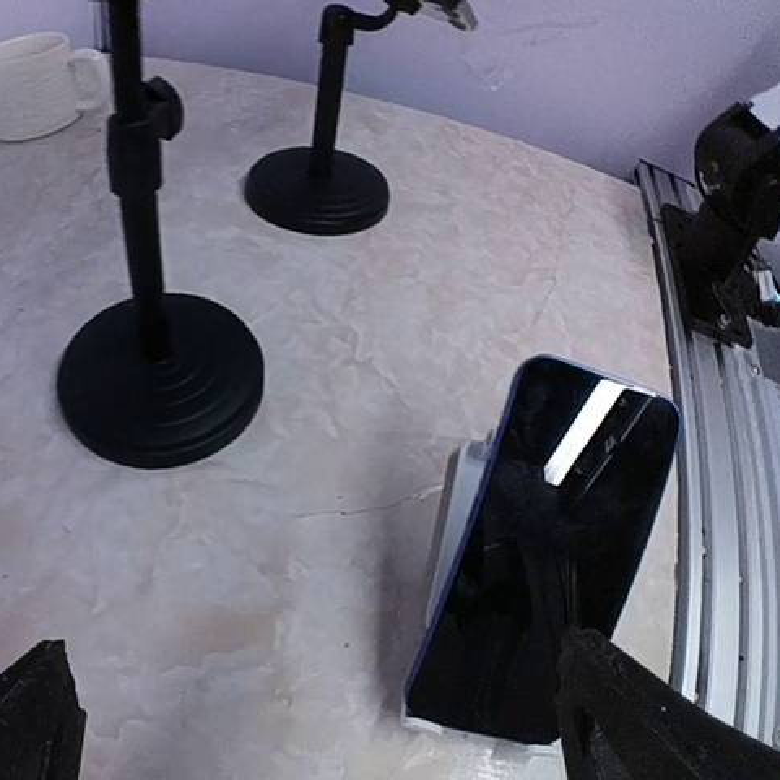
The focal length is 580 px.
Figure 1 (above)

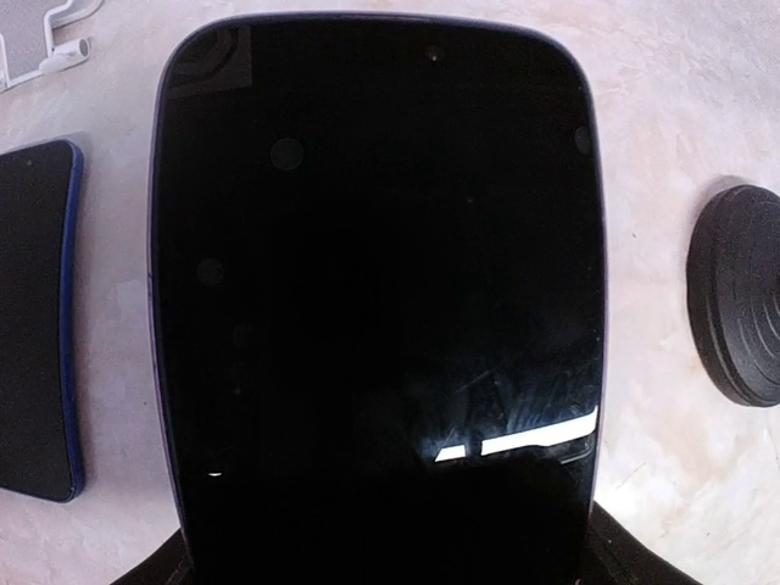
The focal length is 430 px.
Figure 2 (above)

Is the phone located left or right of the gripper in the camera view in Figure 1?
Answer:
right
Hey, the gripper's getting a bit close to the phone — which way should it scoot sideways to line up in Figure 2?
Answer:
left
